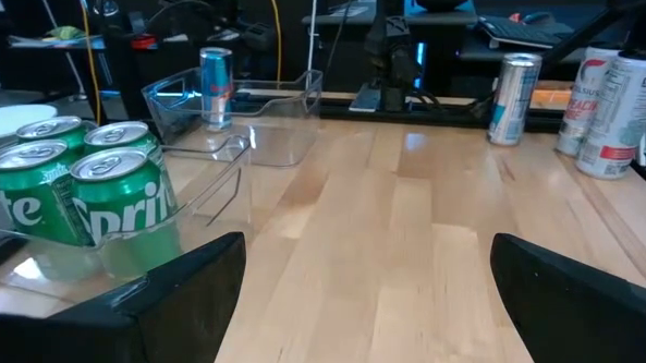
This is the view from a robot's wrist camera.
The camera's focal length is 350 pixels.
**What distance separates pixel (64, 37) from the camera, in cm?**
256.2 cm.

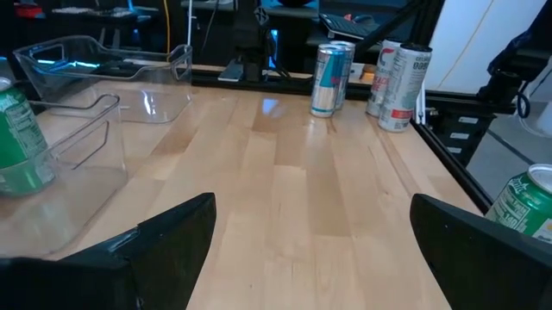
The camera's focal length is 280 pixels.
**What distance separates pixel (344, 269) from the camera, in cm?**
28.2 cm.

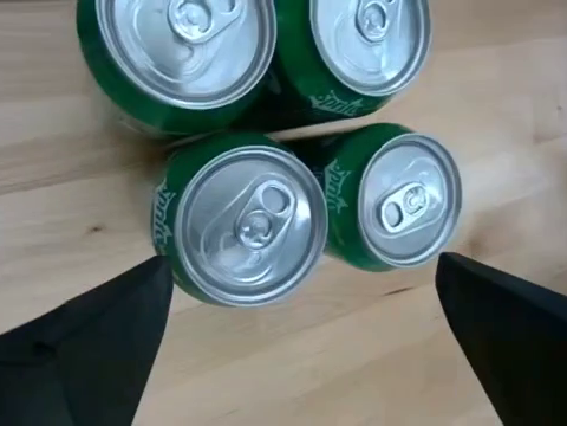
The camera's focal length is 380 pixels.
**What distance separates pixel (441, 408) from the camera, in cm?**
36.6 cm.

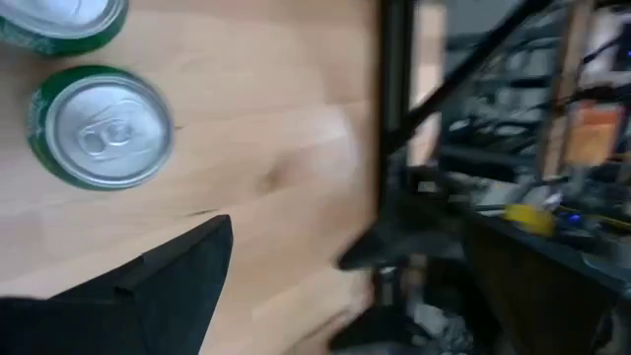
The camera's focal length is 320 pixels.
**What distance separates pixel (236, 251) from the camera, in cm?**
37.9 cm.

